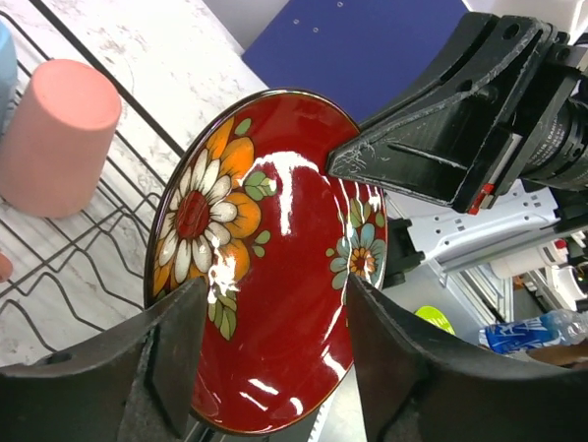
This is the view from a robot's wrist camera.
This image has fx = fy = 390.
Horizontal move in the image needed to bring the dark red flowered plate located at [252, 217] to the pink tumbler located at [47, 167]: left.
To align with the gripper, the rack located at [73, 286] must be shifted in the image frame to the right.
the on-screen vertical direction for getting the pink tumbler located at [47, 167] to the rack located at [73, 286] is down
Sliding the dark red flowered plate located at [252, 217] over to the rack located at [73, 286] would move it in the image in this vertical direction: down.
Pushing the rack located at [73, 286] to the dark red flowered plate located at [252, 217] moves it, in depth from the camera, closer
